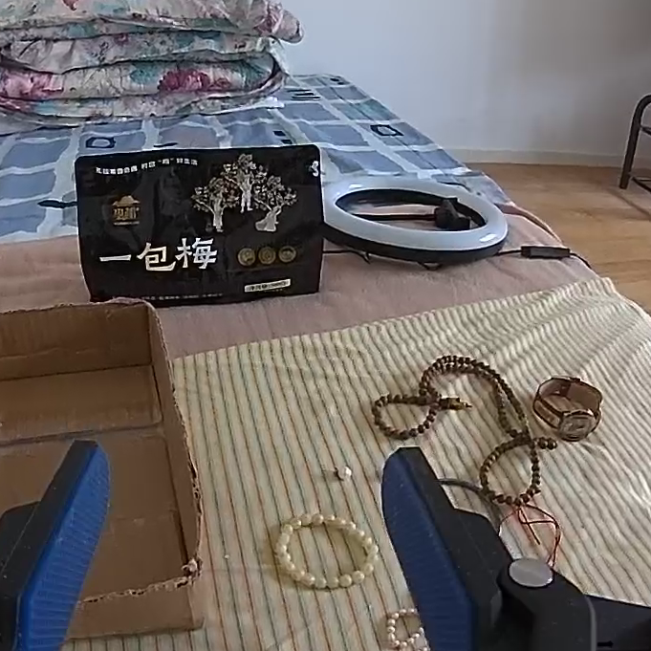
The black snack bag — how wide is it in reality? 14.7 centimeters
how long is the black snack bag 23.3 centimeters
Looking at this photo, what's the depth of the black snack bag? 55.4 centimeters
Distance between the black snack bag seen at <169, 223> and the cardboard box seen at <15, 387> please 21.0 centimeters
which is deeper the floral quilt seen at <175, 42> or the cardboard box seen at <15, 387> The floral quilt
